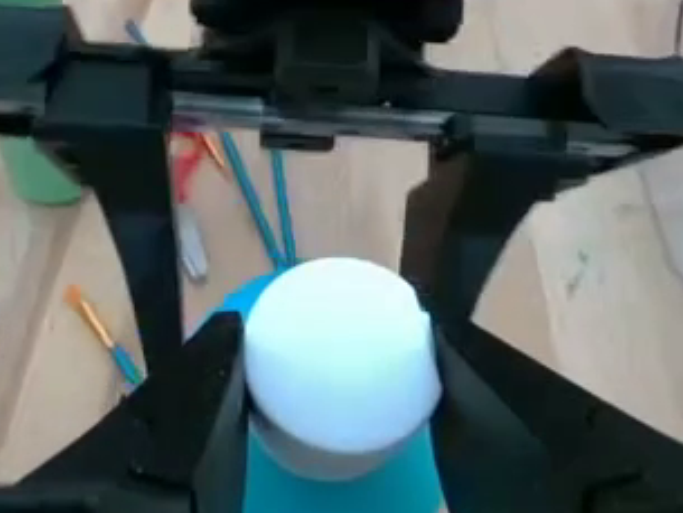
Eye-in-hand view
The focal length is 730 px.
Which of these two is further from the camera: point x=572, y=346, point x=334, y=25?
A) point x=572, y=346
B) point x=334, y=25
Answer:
A
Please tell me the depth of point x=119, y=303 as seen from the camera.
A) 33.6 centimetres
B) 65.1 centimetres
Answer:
A
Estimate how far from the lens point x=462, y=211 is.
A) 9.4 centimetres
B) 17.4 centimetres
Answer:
B
